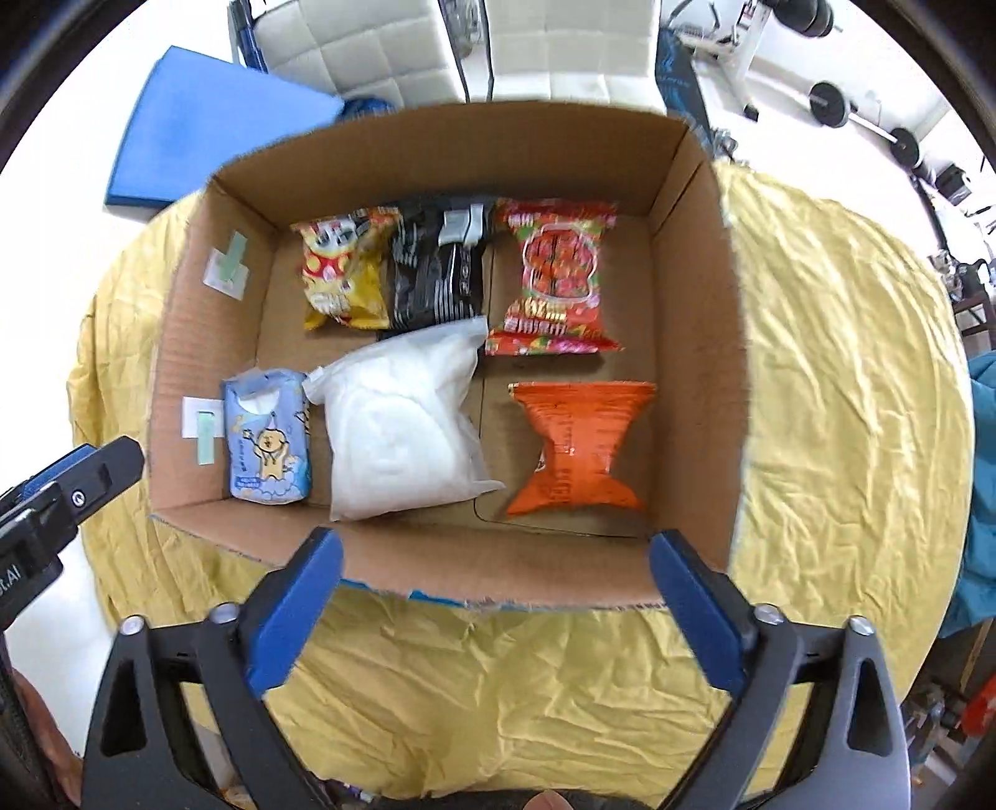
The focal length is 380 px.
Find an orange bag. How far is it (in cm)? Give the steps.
Position in the image: (578, 449)
Edge pixels: (580, 382), (580, 507)
Span in pixels = 507 − 382 = 125 px
True span ≈ 6.9 cm
Distance from the camera = focal length × true span / span in pixels = 380 × 6.9 / 125 = 21.0 cm
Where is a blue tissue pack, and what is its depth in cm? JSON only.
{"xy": [268, 446], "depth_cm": 21.7}
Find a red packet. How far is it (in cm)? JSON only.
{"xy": [556, 277], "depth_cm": 20.9}
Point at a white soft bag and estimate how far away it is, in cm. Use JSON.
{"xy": [398, 429], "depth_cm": 18.5}
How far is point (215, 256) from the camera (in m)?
0.196
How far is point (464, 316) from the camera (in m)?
0.215
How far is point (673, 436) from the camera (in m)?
0.196
